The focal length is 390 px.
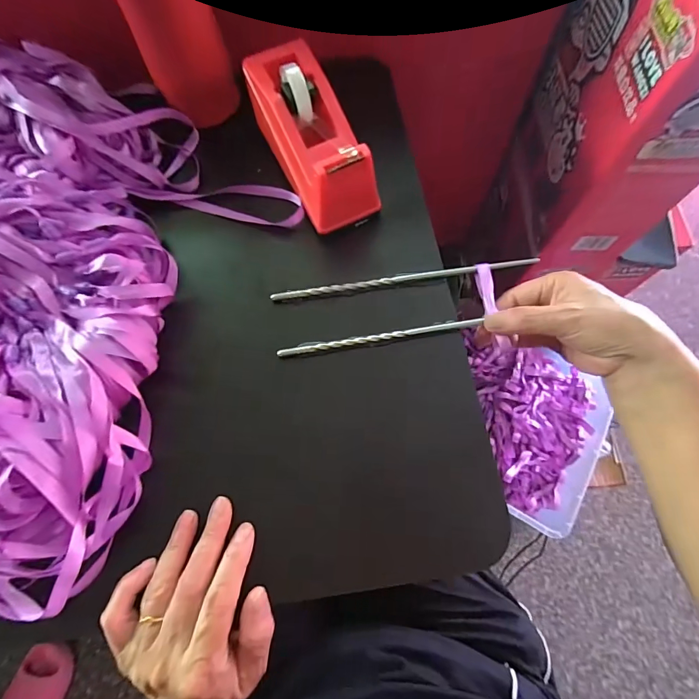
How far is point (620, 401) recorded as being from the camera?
298 millimetres

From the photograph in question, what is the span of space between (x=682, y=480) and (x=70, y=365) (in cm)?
43.6

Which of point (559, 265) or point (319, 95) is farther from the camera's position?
point (559, 265)

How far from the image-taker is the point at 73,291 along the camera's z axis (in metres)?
0.293

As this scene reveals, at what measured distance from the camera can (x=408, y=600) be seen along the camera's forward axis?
42.3cm

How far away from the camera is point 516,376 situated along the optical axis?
0.631 meters

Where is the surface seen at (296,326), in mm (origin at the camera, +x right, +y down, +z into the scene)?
(-44, -19, 326)

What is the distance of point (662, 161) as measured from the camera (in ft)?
1.199

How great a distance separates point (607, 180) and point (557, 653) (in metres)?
1.001

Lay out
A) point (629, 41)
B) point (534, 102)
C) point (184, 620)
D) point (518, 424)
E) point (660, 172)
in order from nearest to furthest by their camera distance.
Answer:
point (184, 620) < point (629, 41) < point (660, 172) < point (534, 102) < point (518, 424)

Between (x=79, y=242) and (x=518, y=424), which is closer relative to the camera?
(x=79, y=242)

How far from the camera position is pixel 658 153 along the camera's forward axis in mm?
356

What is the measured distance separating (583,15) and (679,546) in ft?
1.678

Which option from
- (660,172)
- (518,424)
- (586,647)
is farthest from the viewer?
(586,647)

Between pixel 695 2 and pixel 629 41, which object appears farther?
pixel 629 41

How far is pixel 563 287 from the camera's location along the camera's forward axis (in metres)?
0.302

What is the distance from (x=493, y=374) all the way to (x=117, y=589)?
0.583 meters

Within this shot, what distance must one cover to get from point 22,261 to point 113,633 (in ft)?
0.865

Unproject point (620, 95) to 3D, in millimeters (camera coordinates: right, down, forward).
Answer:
(244, -228, 354)

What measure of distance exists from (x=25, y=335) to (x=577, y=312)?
15.71 inches

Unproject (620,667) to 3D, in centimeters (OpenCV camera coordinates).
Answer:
(60.0, 70.2, 87.0)

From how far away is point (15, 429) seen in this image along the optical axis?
0.246m

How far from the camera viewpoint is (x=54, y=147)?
12.68 inches
